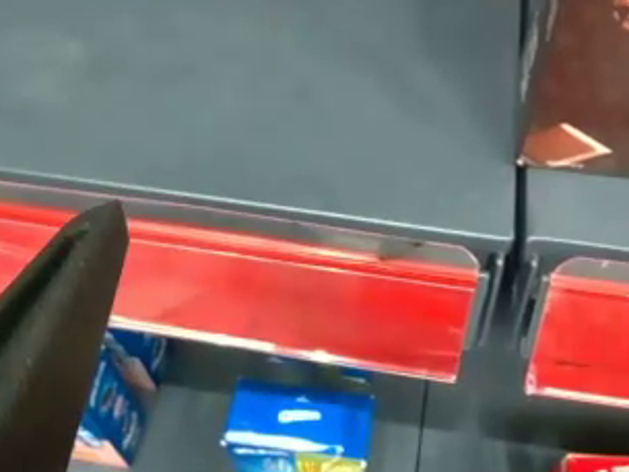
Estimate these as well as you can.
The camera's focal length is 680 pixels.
Find the distance between pixel (413,27) and pixel (304,104). Use inches.
Answer: 2.2
Depth reading at pixel (304,104) in inches?
Answer: 9.1
Seen from the camera, which is farther off, pixel (413,27) or pixel (118,433)?
Answer: pixel (118,433)
camera to pixel (44,182) distance pls
Use inches.
Answer: 8.5
